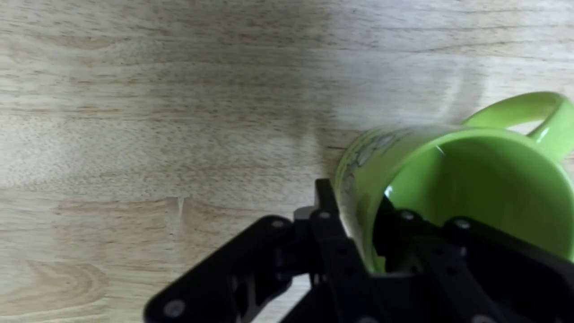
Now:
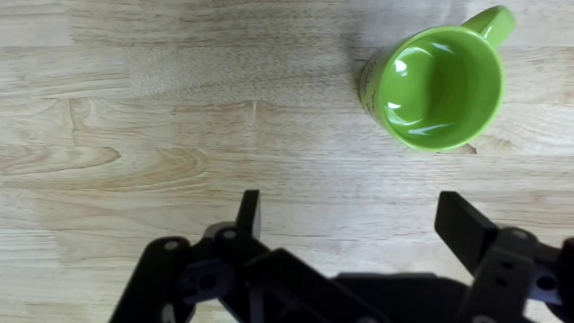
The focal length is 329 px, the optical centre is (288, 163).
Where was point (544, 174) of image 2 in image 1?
out of view
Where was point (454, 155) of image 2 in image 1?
hidden
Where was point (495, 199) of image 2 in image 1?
out of view
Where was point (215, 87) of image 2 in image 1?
[123, 177]
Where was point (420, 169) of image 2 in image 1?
hidden
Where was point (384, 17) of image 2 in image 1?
[368, 91]
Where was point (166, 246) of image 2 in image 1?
on the gripper
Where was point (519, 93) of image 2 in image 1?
hidden
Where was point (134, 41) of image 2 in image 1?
[0, 107]
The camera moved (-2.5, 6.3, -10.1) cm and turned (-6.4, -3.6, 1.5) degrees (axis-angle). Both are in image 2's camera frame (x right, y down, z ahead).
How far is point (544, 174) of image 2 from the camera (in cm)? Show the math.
In image 1: out of view, so can't triangulate
Depth by eye ≈ 33.3 cm
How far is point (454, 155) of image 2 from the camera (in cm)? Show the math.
In image 1: hidden, so can't triangulate
Depth by eye ≈ 33.3 cm
